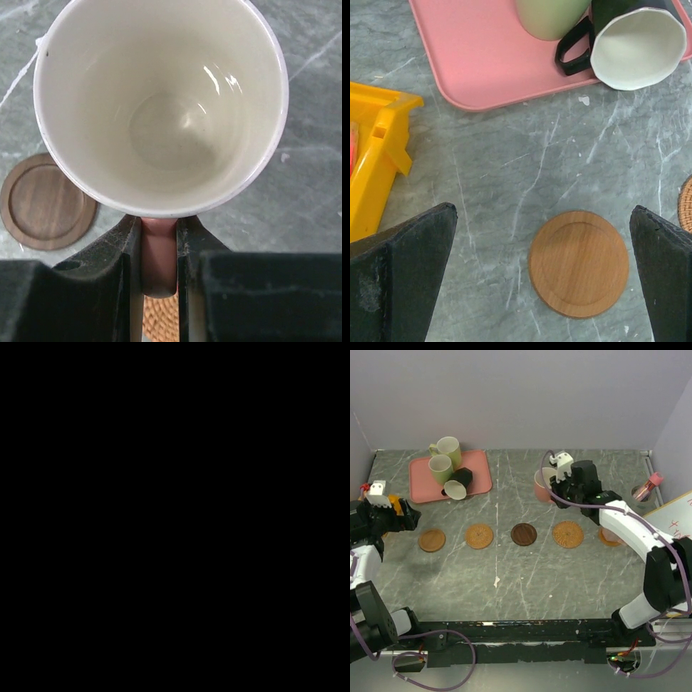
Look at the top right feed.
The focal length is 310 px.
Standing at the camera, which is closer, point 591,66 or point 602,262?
point 602,262

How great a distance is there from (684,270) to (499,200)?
0.679 ft

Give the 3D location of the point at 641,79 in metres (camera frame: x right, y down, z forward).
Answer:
(0.121, -0.091, 0.295)

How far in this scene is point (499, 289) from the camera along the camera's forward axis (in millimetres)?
256

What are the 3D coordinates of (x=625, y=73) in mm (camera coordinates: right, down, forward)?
(105, -98, 300)

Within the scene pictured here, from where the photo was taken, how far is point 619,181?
0.972 ft

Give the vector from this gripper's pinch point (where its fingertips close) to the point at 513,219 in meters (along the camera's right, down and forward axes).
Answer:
(-0.015, 0.024, 0.126)

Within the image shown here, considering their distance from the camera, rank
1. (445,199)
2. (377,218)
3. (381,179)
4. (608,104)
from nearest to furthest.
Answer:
1. (381,179)
2. (377,218)
3. (445,199)
4. (608,104)

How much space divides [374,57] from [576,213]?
24.1 centimetres

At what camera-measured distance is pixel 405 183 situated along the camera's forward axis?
274 mm

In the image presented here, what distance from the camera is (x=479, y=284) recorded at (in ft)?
0.839

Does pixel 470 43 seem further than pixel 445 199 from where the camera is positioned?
Yes

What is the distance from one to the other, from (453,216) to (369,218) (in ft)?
0.366

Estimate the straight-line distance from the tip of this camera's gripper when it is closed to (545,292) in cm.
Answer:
13.3

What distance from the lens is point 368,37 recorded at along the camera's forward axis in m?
0.312

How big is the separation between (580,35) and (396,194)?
0.237 metres

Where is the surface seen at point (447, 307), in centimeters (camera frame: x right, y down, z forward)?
(-5.8, 10.8, 24.9)

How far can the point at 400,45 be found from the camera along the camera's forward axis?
1.028 feet

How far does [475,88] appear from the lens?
305 mm

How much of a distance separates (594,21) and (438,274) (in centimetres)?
24.8

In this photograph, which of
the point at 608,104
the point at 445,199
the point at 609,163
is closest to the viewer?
the point at 445,199

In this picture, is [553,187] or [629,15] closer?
[629,15]

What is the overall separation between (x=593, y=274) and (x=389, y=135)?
0.193m

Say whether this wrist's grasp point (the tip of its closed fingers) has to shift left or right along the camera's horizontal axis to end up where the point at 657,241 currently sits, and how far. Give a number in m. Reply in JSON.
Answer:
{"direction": "right", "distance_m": 0.038}

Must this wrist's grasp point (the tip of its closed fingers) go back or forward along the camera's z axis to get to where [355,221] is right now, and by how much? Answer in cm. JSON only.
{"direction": "forward", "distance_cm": 4.2}

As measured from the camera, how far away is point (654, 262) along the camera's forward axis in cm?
10.7

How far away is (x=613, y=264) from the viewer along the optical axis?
266mm
